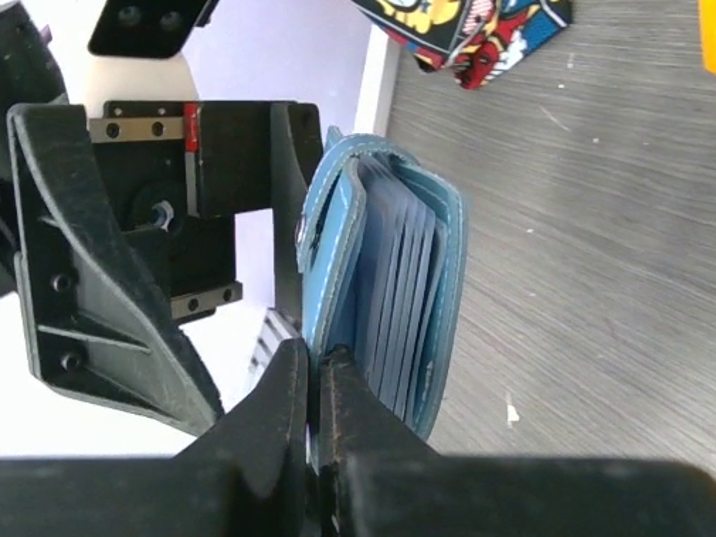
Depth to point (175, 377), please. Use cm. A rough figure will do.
Around 19 centimetres.

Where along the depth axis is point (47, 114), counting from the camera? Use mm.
Around 192 millimetres.

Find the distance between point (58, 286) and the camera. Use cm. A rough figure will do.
Around 21 centimetres.

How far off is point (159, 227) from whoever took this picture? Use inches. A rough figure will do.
Around 10 inches.

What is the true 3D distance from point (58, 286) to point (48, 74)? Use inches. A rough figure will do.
Around 5 inches.

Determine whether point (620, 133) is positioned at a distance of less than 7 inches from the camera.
No.

